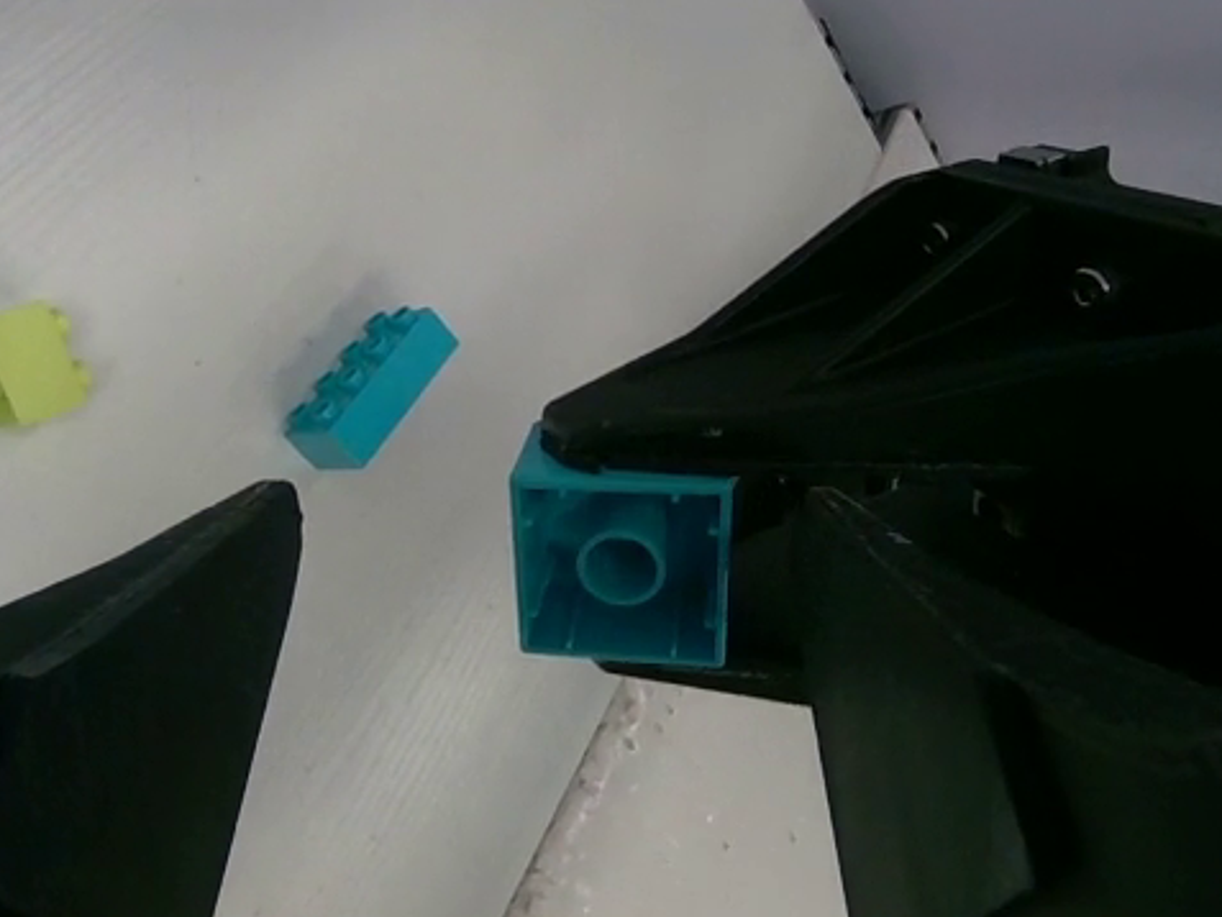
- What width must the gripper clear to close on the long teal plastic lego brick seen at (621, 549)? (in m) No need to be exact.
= 0.03
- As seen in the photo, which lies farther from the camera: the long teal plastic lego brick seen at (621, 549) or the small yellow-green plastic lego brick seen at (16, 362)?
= small yellow-green plastic lego brick
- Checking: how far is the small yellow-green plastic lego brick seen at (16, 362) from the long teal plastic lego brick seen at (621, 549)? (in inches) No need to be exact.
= 8
